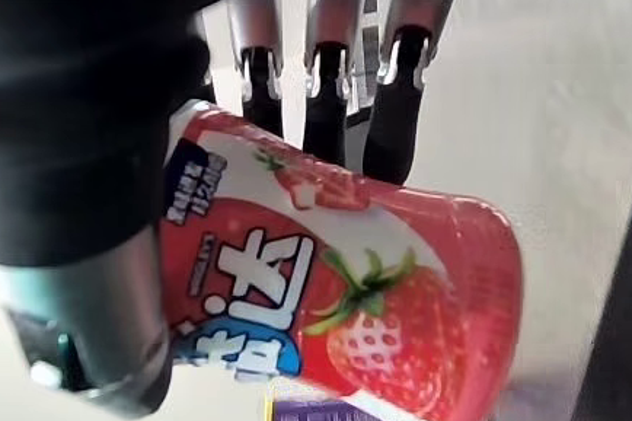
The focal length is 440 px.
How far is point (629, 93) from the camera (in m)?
0.183
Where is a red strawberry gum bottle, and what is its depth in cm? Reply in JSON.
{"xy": [372, 290], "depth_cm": 9.6}
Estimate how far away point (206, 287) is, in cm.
9.4
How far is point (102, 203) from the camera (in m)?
0.063
